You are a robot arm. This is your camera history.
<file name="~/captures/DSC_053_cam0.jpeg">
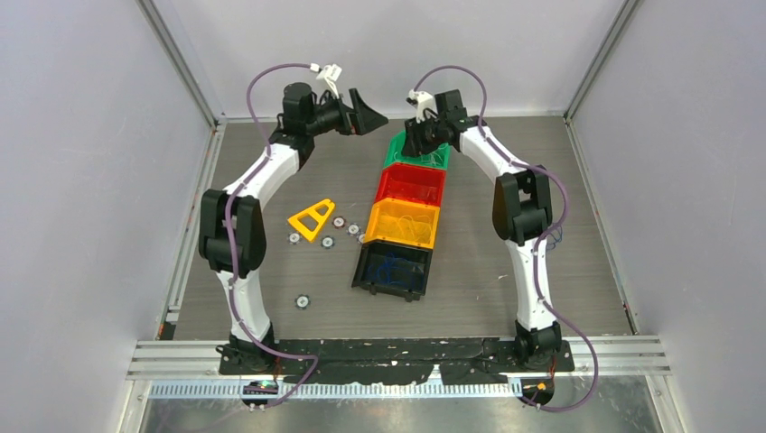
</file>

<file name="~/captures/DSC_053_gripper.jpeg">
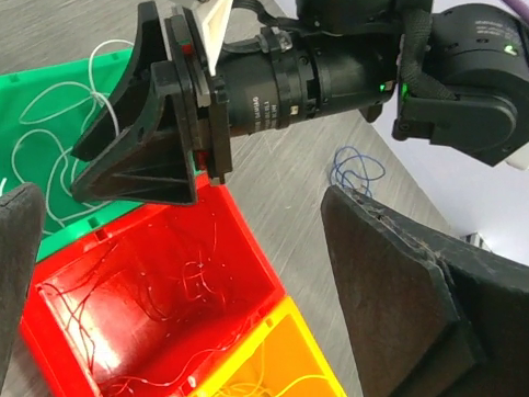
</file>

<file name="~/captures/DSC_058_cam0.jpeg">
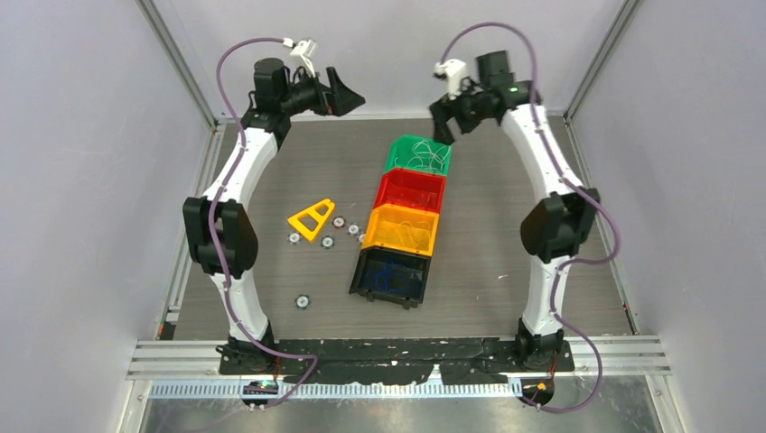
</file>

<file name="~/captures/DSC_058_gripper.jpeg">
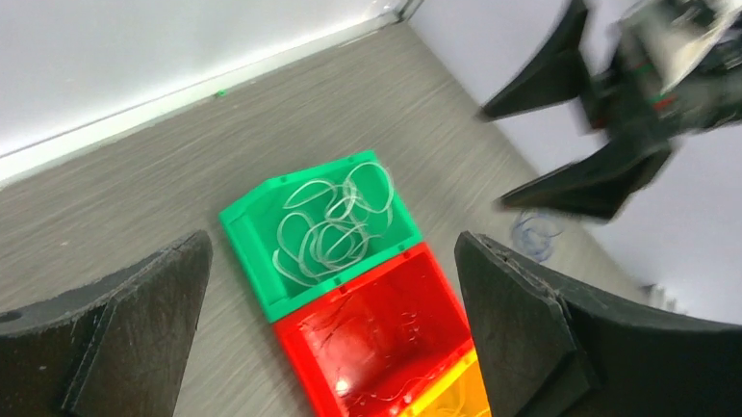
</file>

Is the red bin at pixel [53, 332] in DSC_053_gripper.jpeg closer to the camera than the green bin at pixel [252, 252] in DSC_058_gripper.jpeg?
Yes.
